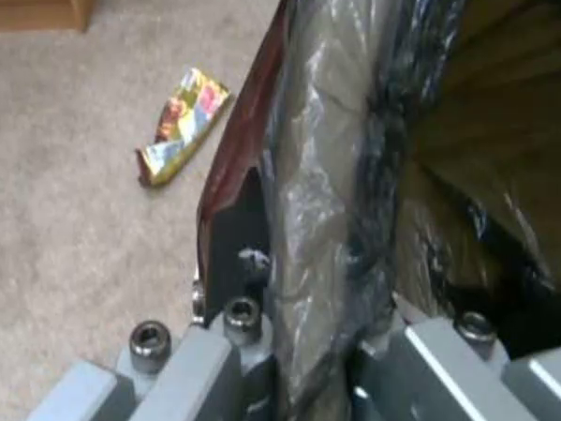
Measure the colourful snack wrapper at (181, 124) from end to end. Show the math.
Physical span: about 18.2 cm
Endpoints: (142, 184), (212, 79)
Apparent span = sqrt((212 - 142)^2 + (184 - 79)^2) = 126 px
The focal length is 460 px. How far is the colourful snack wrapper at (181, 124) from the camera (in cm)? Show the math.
Depth = focal length * physical span / apparent span = 460 * 18.2 / 126 = 66.4 cm
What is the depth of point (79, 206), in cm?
62.1
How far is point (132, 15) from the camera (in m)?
0.897
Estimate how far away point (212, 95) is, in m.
0.711
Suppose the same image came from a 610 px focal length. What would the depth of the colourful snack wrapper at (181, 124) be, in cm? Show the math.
Depth = focal length * physical span / apparent span = 610 * 18.2 / 126 = 88.1 cm
